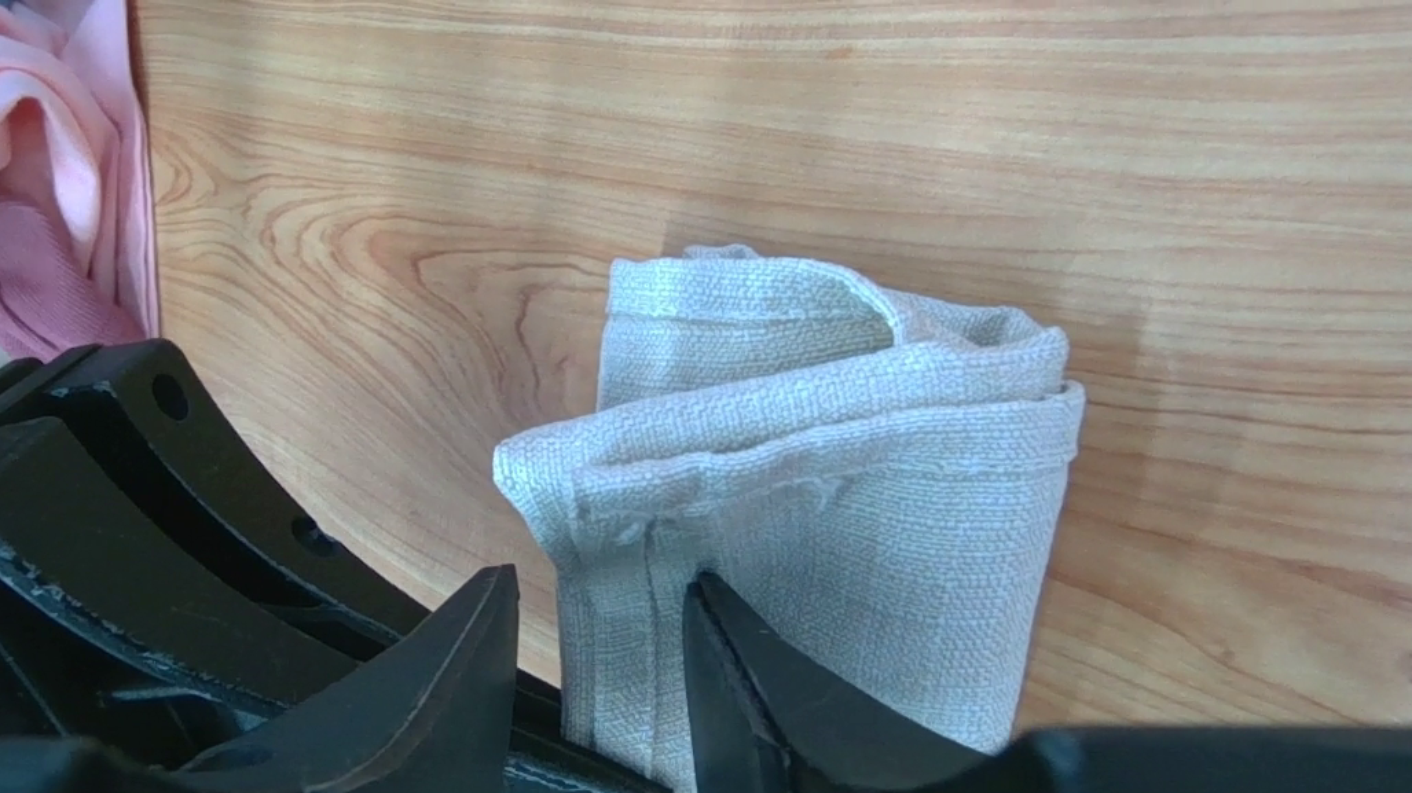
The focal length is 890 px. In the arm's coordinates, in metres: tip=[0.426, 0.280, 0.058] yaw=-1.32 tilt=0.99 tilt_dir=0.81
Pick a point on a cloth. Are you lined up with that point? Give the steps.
Cloth: at (824, 448)
Spot straight below the gripper: (598, 593)
Offset right in the picture ≈ 0.038 m
Offset up in the picture ≈ 0.025 m
Picture right, in the arm's axes = (cos(yaw), sin(yaw)) = (cos(-1.32), sin(-1.32)) = (0.248, -0.969)
Picture up, in the arm's axes = (-sin(yaw), cos(yaw)) = (0.969, 0.248)
Move = offset right · picture right + offset up · picture up = 0.038 · (0.248, -0.969) + 0.025 · (0.969, 0.248) = (0.034, -0.031) m
Goal = tip + move = (0.426, 0.280) + (0.034, -0.031) = (0.460, 0.249) m
Distance to move = √(0.034² + (-0.031)²) = 0.046 m
Lined up (within 0.02 m)? 0.046 ≥ 0.02, so no
